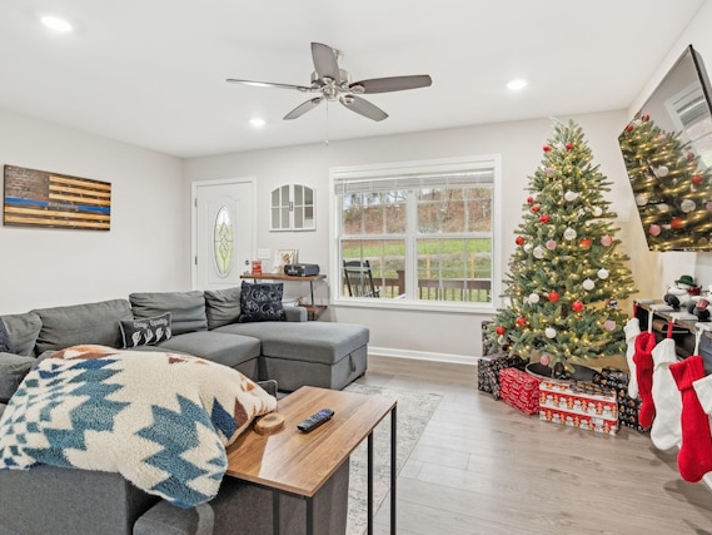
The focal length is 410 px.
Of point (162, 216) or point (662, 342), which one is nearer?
point (662, 342)

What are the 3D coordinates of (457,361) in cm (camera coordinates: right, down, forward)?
(111, 103, 448)

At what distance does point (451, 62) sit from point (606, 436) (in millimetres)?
2815

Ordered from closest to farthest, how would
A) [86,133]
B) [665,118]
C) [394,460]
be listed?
[394,460], [665,118], [86,133]

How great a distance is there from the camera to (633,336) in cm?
256

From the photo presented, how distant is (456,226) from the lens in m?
4.60

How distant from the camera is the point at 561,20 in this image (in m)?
2.45

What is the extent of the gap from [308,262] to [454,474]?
3.41 m

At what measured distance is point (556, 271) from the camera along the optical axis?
3.16 meters

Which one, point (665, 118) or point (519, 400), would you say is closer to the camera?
point (665, 118)

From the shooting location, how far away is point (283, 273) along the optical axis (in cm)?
511

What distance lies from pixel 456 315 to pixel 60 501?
3.89m

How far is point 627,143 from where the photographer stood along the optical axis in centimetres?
258

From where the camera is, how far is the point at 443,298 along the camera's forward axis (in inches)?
185

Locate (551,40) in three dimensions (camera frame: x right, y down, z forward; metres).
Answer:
(1.28, -1.49, 2.67)

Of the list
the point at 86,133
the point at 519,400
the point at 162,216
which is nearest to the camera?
the point at 519,400

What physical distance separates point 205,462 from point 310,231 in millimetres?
4322

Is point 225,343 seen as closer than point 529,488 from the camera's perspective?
No

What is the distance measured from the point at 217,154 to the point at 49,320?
349cm

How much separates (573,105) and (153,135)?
453cm

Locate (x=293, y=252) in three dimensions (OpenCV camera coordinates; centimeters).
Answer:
(-81, -19, 528)

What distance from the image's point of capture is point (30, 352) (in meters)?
2.71

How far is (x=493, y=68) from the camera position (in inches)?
120
